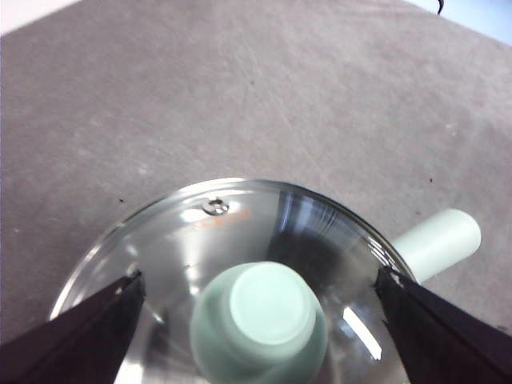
Measured left/right from the fingertips, the lid at (216, 226) sits 23 mm left.
The depth at the lid at (216, 226) is 171 mm.
